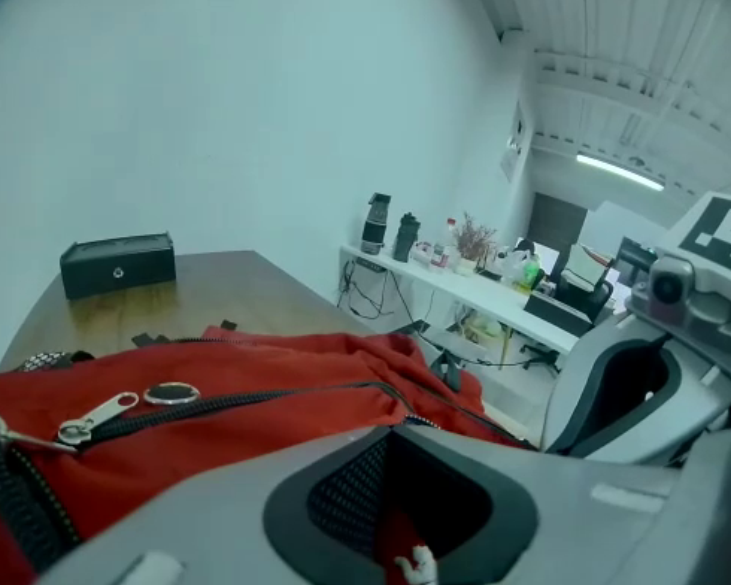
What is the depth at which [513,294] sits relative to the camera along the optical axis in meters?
0.92

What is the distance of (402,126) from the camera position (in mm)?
956

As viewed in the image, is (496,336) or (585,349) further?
(496,336)

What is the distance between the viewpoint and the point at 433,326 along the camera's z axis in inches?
65.83

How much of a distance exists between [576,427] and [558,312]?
823mm

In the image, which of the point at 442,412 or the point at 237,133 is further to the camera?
the point at 237,133

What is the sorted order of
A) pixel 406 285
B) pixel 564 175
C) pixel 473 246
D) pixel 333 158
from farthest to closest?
1. pixel 564 175
2. pixel 406 285
3. pixel 473 246
4. pixel 333 158

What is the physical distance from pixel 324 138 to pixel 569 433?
951 millimetres

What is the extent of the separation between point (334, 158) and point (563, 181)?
4355mm

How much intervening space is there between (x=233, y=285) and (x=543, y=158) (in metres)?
4.48

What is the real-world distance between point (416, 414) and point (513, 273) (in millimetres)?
1806

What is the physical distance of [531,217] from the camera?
375.7cm

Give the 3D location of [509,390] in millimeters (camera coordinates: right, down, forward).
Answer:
(1077, 715, 1392)

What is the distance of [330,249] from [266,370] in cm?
86.3

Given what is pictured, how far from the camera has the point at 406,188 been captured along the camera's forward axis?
3.831 ft

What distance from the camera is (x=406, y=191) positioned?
1178 mm

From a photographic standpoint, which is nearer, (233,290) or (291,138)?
(233,290)

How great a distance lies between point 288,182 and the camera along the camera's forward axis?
2.388 feet

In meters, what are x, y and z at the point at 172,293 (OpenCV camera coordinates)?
(-0.373, -0.008, 0.367)

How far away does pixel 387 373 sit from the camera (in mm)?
230

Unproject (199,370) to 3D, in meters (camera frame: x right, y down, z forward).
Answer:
(-0.111, 0.049, 0.126)

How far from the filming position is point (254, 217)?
69.3 cm

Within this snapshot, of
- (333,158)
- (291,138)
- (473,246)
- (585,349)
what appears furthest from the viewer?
(473,246)
